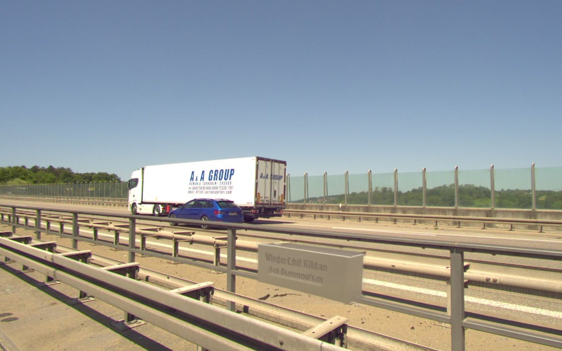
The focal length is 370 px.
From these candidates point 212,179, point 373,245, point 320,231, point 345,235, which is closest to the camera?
point 373,245

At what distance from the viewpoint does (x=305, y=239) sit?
45.3 feet

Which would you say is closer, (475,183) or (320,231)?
(320,231)

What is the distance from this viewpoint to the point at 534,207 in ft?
63.0

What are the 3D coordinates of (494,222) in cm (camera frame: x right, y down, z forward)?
(1144, 243, 1926)

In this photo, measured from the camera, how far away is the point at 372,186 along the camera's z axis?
25.8 meters

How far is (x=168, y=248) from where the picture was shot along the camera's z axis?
34.2 feet

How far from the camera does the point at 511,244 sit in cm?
1291

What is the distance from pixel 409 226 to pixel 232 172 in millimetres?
11315

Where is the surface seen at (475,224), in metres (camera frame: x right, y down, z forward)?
(11.34, 2.76, 20.97)

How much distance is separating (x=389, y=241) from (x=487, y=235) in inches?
277

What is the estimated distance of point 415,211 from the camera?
23520 millimetres

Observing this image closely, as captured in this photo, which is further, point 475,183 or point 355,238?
point 475,183

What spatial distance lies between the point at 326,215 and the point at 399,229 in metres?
7.04

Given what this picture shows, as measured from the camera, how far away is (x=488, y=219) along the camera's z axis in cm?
1943

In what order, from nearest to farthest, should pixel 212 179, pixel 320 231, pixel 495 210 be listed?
pixel 320 231, pixel 495 210, pixel 212 179

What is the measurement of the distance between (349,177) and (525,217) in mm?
11537

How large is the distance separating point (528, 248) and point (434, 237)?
386 cm

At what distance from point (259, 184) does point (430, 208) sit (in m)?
10.9

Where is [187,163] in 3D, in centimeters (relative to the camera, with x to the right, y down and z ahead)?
(-669, -84, 2672)

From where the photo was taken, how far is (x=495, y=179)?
805 inches

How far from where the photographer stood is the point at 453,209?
21863 millimetres

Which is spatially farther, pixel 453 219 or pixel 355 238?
pixel 453 219
